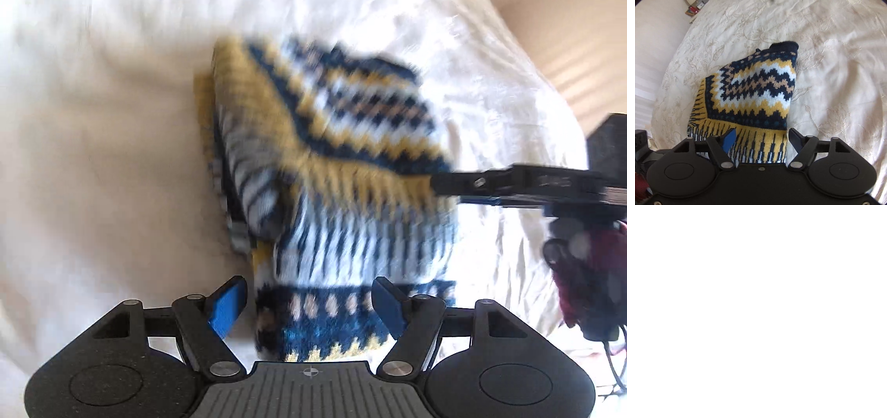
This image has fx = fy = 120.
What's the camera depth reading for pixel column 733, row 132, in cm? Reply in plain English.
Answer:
That's 12.0 cm.
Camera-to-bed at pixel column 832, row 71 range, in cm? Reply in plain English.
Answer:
About 16.8 cm.
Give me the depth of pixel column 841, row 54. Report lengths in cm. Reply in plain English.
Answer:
I'd say 16.2 cm.
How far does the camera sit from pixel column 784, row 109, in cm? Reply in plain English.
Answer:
Roughly 16.0 cm.
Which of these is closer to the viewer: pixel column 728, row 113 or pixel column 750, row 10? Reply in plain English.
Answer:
It's pixel column 728, row 113.
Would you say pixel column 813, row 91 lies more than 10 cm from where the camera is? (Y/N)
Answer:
Y
